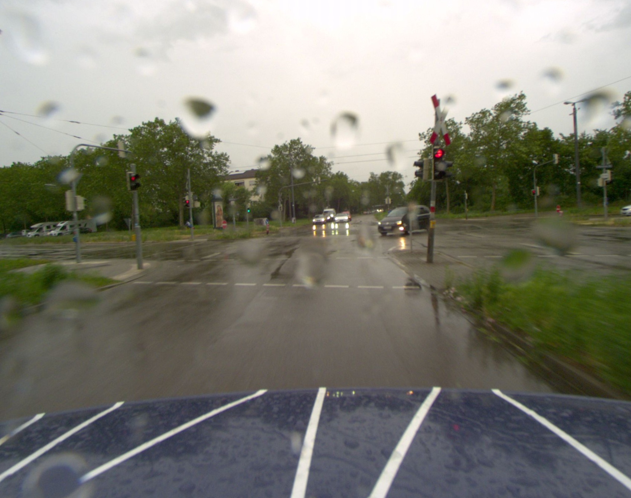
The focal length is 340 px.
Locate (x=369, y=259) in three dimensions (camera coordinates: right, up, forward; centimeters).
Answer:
(181, -31, 1124)

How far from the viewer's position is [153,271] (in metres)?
11.3

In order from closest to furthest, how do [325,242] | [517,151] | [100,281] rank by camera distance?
[100,281] < [325,242] < [517,151]

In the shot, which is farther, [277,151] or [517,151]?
[277,151]

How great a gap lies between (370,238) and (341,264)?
8.38 meters

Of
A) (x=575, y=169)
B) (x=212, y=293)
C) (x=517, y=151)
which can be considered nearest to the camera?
(x=212, y=293)

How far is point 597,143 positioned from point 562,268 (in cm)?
4817

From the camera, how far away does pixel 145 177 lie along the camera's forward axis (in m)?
45.2

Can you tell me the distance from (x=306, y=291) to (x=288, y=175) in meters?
53.9

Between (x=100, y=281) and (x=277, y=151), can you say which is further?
(x=277, y=151)

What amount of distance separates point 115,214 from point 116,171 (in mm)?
21719

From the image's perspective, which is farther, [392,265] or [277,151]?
[277,151]

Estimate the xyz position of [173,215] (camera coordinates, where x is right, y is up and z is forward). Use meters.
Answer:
(-29.46, 7.09, 70.59)

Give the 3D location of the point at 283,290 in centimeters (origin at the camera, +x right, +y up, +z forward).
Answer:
(-69, -88, 757)

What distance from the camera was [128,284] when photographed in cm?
917

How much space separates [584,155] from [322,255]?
148ft

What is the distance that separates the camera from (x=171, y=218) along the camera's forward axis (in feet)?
237

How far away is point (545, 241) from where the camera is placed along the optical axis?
13.3 m

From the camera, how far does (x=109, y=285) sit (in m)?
8.56

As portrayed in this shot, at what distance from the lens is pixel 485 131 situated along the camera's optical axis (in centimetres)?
3896

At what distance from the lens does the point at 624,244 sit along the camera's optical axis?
1119 cm

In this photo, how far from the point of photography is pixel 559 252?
34.5ft

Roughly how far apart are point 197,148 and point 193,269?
43.4m
